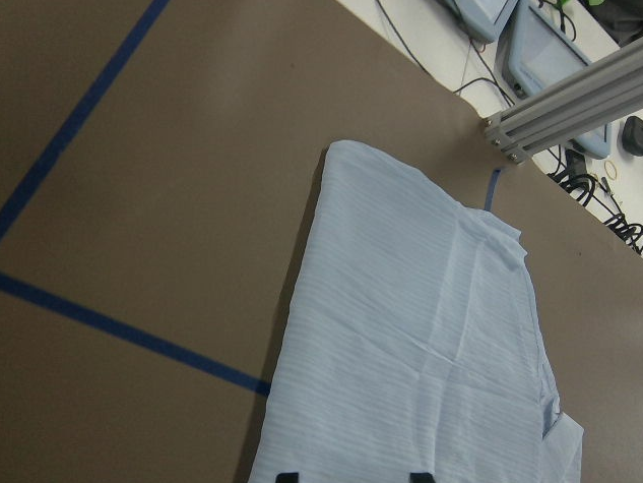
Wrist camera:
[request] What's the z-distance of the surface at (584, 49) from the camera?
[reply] Around 91.6 centimeters
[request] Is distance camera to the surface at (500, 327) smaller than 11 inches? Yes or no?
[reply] No
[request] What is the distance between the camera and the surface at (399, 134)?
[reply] Around 47.1 centimeters
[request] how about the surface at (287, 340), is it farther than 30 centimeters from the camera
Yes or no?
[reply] Yes
